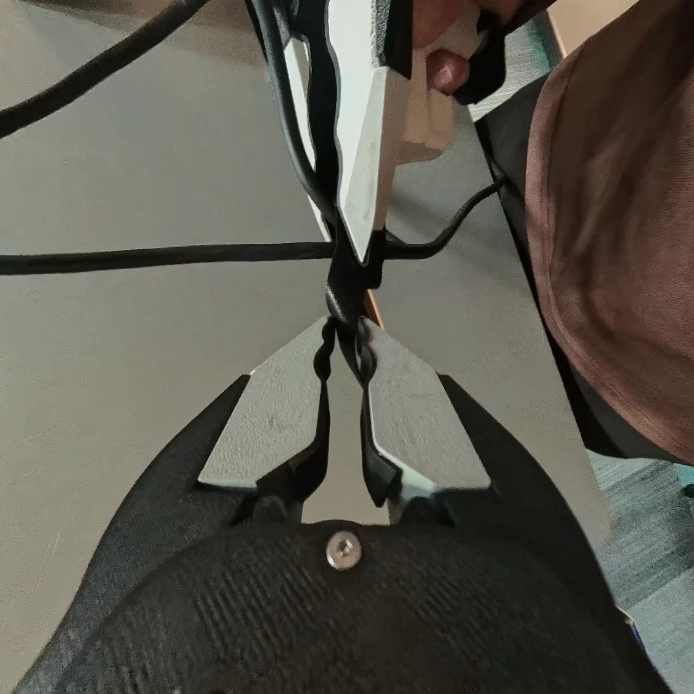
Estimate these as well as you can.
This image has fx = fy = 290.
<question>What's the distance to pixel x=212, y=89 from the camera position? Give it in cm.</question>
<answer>Its depth is about 24.2 cm.</answer>
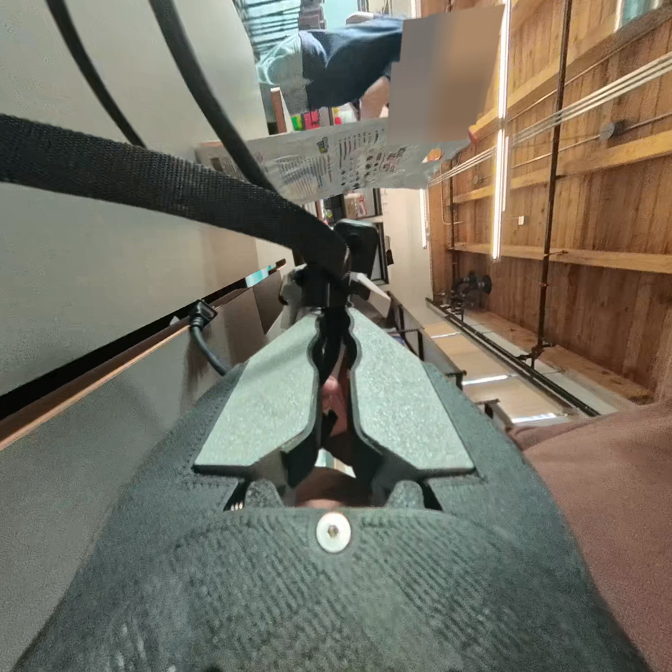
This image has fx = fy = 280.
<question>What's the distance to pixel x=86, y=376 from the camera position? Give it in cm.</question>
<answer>Its depth is about 17.9 cm.</answer>
